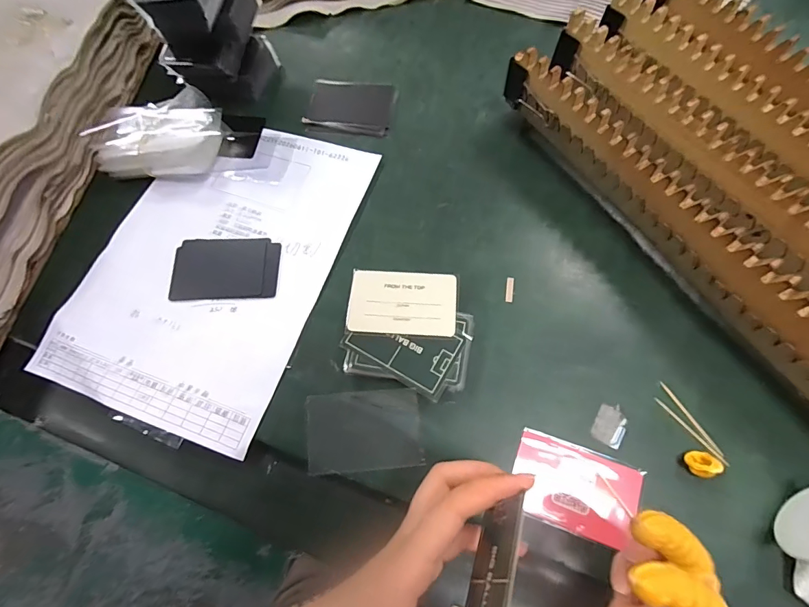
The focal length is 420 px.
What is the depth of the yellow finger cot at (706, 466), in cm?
29.4
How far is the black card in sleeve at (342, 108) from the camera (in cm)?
44.1
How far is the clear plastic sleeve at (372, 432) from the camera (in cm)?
32.1
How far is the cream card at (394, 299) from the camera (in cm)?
33.9
